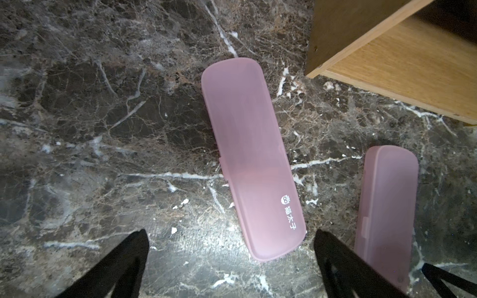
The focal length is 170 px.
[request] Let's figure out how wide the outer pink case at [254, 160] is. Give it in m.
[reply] 0.075 m.
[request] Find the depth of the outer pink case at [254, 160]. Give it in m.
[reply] 0.187 m.
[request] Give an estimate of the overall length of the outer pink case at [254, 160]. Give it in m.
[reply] 0.217 m.
